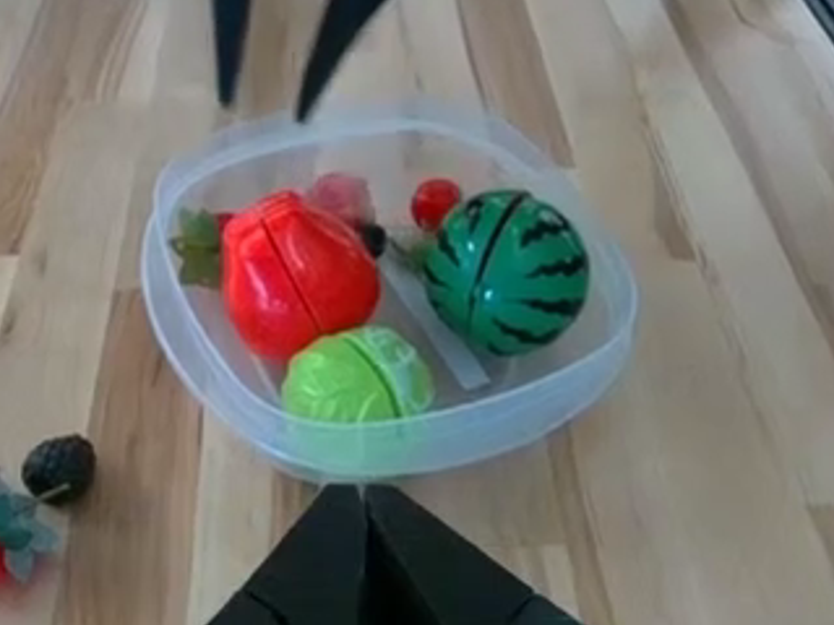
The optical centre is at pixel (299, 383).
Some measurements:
Taking the point where the gripper's fingers meet when closed as the origin, give the x, y, z location of the dark berry in centimetres along the camera axes, x right, y down, z forward.

(-9.3, 0.8, 18.0)

Can you work out the 3D position of the striped melon relative to the camera? Please use x right, y down, z forward and give the numbers in centimetres.

(7.5, -4.1, 29.6)

